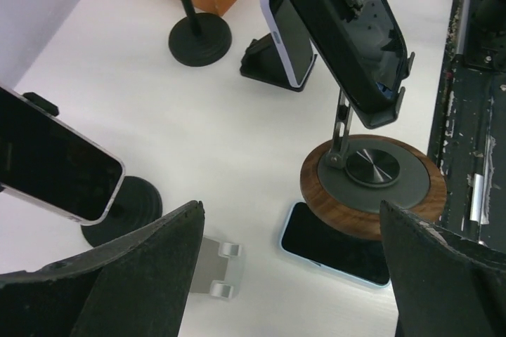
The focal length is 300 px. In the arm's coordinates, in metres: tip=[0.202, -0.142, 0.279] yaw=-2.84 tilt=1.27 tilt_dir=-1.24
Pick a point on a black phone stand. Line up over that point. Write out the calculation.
Black phone stand: pixel (261, 68)
Going straight down, the gripper lands at: (311, 259)
Offset right in the image ~ -0.071 m
Offset up in the image ~ 0.304 m
Image right, in the arm's axes = (cos(yaw), sin(yaw)) = (cos(-2.84), sin(-2.84)) = (-0.955, -0.297)
Image up, in the arm's axes = (-sin(yaw), cos(yaw)) = (0.297, -0.955)
Move = offset right * image right + offset up * image up = -0.071 * (-0.955, -0.297) + 0.304 * (0.297, -0.955) = (0.158, -0.269) m
Target = tip + move = (0.202, -0.142) + (0.158, -0.269) = (0.360, -0.411) m
Length of the move = sqrt(0.158**2 + (-0.269)**2) = 0.312 m
Already lined up (within 0.02 m)? 0.312 >= 0.02, so no
